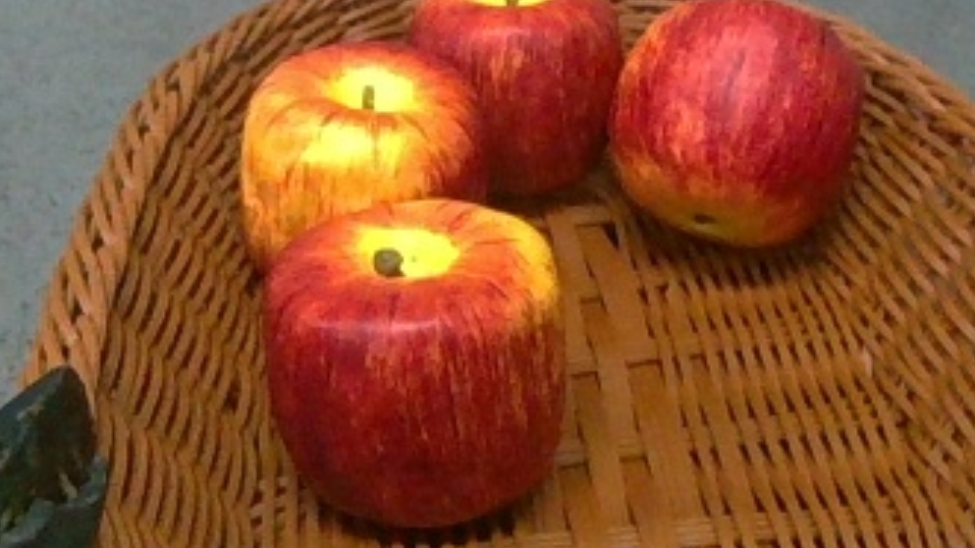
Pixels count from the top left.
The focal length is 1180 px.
[request] Determine whether the apple at (410, 313) is narrower than 11 centimetres. Yes or no?
[reply] yes
[request] Estimate the camera's range to the apple at (410, 313).
[reply] Measured from the camera, the apple at (410, 313) is 23.6 centimetres away.
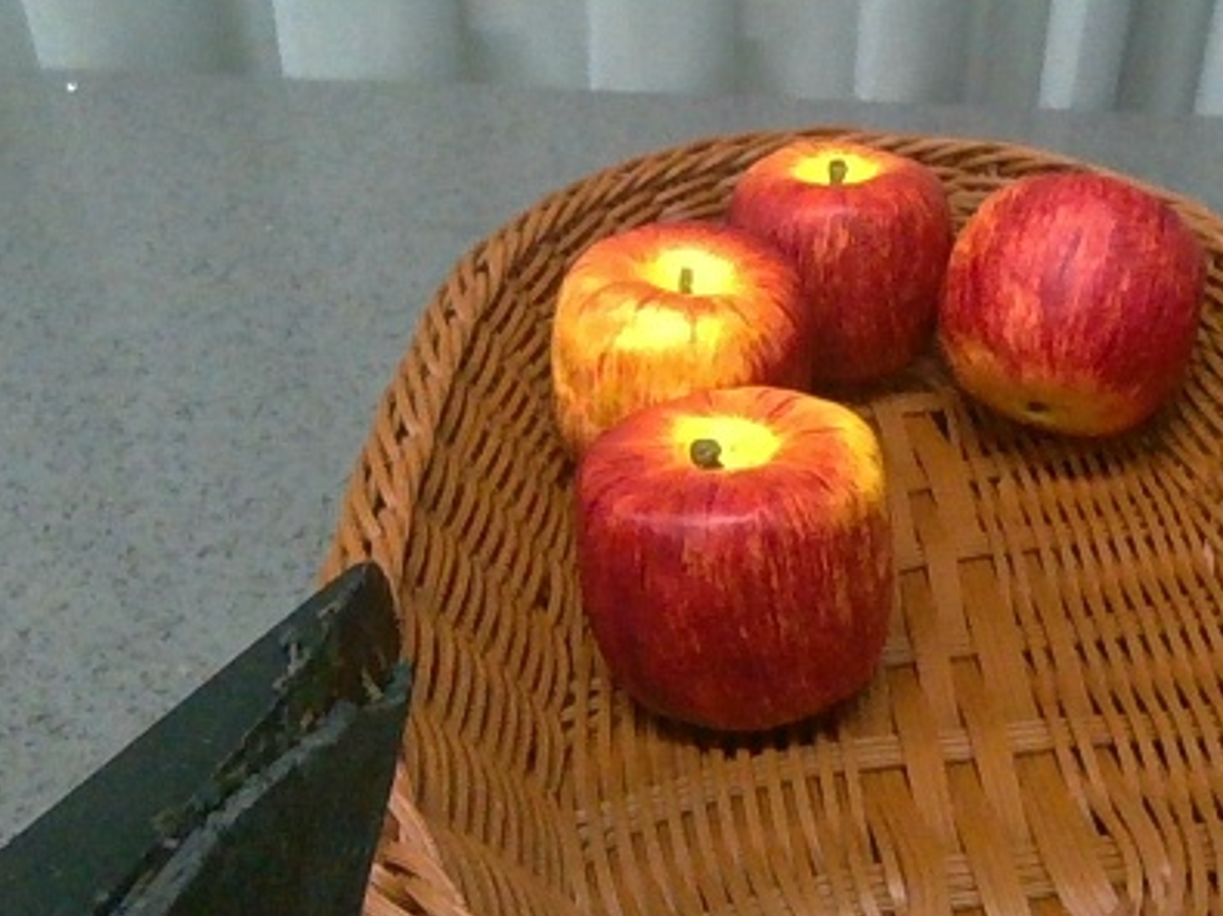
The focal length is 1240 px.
[request] Estimate the camera's range to the apple at (732, 505).
[reply] Measured from the camera, the apple at (732, 505) is 23.6 centimetres away.
